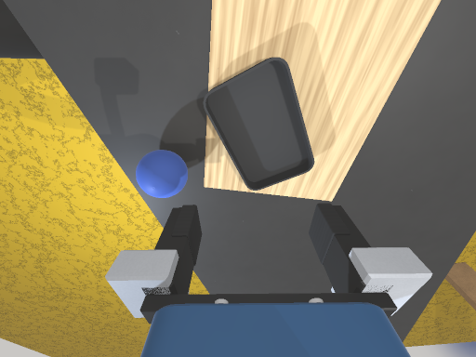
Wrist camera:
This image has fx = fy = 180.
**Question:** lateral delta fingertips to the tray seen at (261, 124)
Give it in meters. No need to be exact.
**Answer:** Right: 0.02 m.

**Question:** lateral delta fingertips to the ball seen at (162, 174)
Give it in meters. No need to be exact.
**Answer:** Left: 0.10 m.

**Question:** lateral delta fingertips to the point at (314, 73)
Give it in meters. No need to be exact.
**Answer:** Right: 0.08 m.

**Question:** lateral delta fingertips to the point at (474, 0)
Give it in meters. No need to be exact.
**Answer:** Right: 0.23 m.

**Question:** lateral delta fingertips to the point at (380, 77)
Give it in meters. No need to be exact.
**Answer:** Right: 0.16 m.

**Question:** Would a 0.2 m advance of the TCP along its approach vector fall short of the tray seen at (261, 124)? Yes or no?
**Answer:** No.

